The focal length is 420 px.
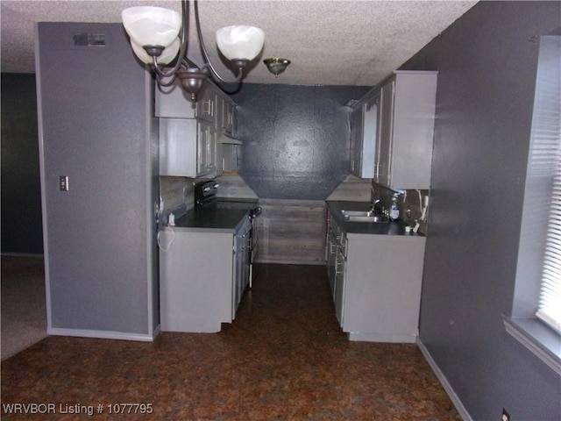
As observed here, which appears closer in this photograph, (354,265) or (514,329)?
(514,329)

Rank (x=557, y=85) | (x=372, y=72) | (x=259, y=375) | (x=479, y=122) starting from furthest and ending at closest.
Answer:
(x=372, y=72) → (x=259, y=375) → (x=479, y=122) → (x=557, y=85)

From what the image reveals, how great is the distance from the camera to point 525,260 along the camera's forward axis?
1.94 m

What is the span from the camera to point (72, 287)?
3.44 m

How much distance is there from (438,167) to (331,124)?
2.76m

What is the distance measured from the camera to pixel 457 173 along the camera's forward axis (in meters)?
2.76

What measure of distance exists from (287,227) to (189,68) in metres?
4.16

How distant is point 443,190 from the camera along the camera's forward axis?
301 centimetres

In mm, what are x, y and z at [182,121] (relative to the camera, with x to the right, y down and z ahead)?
(-818, -745, 3484)

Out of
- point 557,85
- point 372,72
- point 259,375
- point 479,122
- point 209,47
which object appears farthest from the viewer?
point 372,72

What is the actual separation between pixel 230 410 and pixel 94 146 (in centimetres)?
220

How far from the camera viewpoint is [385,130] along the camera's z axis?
11.7 feet

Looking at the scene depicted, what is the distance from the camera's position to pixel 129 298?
3428mm

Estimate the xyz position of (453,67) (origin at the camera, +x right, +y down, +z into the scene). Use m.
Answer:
(1.19, -0.98, 2.87)

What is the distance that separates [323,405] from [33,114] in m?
5.41

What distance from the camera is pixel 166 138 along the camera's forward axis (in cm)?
350

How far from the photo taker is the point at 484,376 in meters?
2.26

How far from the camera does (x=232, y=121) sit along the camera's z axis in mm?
5336

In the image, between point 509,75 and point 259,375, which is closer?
point 509,75

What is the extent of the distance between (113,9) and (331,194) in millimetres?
3754

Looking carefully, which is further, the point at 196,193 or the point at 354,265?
the point at 196,193

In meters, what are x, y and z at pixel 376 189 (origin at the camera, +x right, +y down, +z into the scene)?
(1.26, -0.27, 5.47)

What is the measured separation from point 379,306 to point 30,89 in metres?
5.35
